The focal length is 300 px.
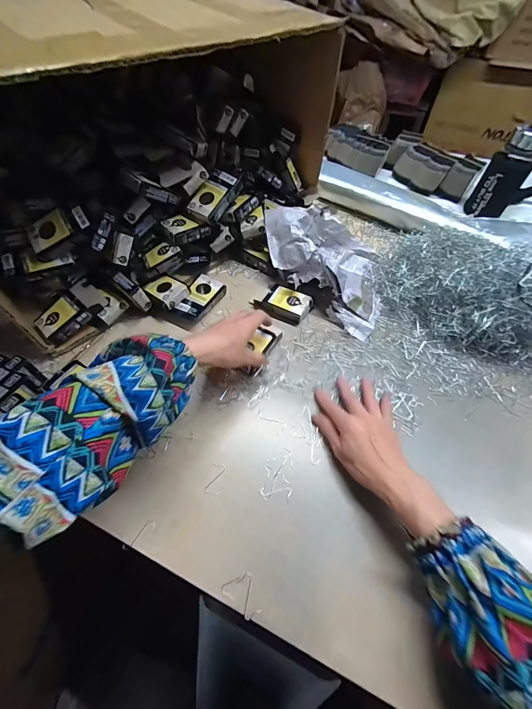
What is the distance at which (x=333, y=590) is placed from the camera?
12.11 inches

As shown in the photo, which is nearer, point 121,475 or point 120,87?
point 121,475

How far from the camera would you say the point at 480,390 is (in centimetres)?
44.7

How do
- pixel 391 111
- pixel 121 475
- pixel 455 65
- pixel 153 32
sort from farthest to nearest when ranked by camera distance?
pixel 391 111, pixel 455 65, pixel 153 32, pixel 121 475

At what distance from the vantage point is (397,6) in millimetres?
1473

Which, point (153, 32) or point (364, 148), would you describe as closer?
point (153, 32)

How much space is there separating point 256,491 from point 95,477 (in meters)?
0.19

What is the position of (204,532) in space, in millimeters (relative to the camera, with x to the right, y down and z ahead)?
(-68, 199, 336)

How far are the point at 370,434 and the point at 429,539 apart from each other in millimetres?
112

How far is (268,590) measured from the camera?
30.7 cm

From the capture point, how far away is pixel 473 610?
0.23m

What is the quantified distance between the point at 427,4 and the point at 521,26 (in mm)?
453

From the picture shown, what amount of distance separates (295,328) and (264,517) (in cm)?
28.5

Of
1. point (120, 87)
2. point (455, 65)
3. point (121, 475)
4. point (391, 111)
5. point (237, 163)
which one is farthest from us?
point (391, 111)

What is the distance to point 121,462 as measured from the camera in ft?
0.89

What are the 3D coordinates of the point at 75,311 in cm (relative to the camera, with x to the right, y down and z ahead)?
(-29.0, -6.6, 46.1)

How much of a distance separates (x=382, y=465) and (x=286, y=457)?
0.12 m

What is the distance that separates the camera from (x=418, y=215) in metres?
0.63

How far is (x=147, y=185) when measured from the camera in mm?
437

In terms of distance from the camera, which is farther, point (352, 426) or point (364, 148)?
point (364, 148)

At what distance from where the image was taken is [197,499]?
353 mm

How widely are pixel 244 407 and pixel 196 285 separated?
238mm

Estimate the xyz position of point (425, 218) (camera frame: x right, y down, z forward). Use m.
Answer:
(0.333, -0.283, 0.627)
